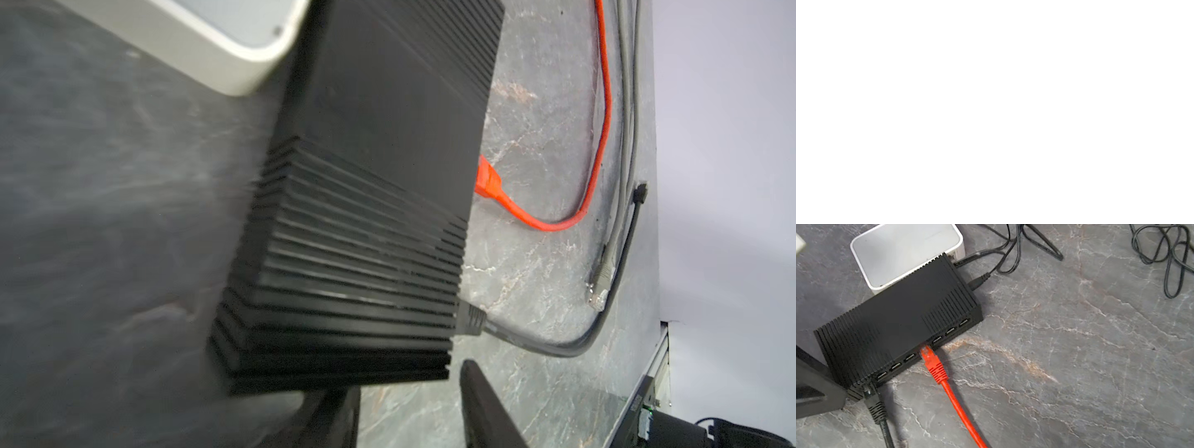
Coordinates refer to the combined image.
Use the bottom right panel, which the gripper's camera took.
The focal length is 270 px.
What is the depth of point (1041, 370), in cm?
24.6
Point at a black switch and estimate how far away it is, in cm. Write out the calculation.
Pixel: (899, 331)
Endpoints: (829, 368), (968, 285)
Apparent size = √((968 − 829)² + (368 − 285)²) = 162 px
True size ≈ 14.0 cm
Depth = focal length × true size / apparent size = 270 × 14.0 / 162 = 23.3 cm
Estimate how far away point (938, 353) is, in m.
0.26
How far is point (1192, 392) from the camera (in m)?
0.23
